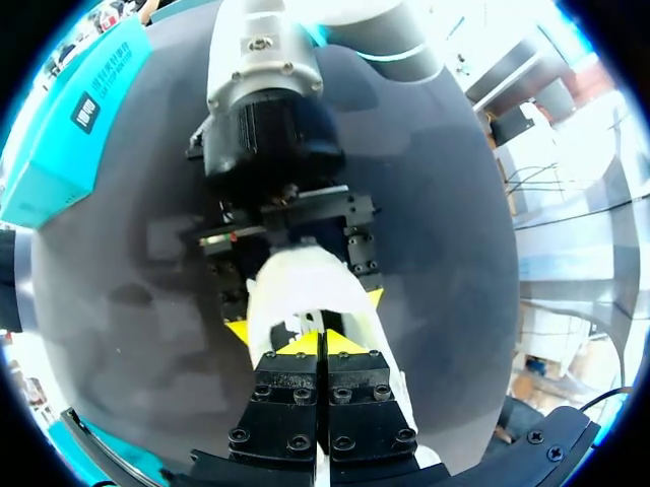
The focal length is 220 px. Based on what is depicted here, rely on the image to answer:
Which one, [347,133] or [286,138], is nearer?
[286,138]

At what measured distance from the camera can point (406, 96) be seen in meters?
0.246

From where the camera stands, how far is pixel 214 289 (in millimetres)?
183

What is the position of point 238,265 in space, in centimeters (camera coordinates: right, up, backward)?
(-6.2, -1.2, -14.9)

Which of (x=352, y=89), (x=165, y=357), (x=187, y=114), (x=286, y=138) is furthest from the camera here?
(x=352, y=89)

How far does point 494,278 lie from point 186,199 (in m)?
0.406

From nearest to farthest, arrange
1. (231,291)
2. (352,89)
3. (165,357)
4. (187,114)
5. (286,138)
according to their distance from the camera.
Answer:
(286,138) < (231,291) < (165,357) < (187,114) < (352,89)

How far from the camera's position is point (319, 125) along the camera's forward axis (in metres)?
0.075

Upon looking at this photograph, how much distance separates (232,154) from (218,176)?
1.1 centimetres

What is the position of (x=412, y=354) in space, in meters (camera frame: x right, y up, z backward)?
(0.101, -0.121, -0.208)

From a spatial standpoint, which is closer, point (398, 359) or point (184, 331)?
point (184, 331)

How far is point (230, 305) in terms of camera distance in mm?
140

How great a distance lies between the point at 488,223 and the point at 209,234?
1.117ft

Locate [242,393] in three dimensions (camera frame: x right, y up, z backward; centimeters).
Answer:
(-8.4, -15.0, -17.5)

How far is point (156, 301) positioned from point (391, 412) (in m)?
0.227

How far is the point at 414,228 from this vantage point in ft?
0.728

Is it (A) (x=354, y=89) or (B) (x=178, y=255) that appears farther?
(A) (x=354, y=89)

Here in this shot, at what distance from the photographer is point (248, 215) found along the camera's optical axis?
0.151 m

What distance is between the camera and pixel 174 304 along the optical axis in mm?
173

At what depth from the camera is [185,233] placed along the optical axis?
0.182 m

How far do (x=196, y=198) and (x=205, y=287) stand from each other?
0.296 feet

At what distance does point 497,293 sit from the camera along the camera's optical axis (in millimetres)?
239

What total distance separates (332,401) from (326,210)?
0.109m
